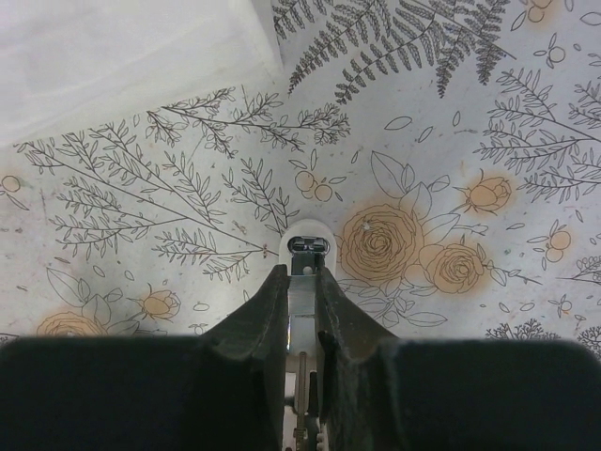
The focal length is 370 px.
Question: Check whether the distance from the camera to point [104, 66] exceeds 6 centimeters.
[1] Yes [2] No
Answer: [1]

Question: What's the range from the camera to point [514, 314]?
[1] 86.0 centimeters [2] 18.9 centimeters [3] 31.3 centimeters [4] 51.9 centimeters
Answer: [2]

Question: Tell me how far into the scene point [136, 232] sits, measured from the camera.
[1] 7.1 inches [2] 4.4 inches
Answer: [1]

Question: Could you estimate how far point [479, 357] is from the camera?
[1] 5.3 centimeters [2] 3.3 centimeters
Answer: [2]

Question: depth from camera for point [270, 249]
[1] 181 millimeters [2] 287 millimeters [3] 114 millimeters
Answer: [1]

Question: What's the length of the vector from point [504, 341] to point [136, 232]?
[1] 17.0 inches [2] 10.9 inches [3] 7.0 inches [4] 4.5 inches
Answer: [3]

